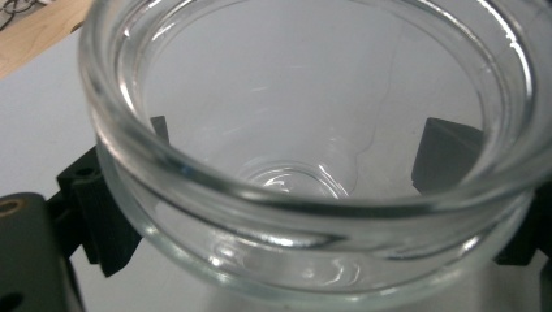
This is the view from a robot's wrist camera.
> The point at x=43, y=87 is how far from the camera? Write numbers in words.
two hundred thirty-five millimetres
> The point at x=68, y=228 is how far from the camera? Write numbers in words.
seventy millimetres
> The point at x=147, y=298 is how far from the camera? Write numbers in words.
one hundred fifty millimetres
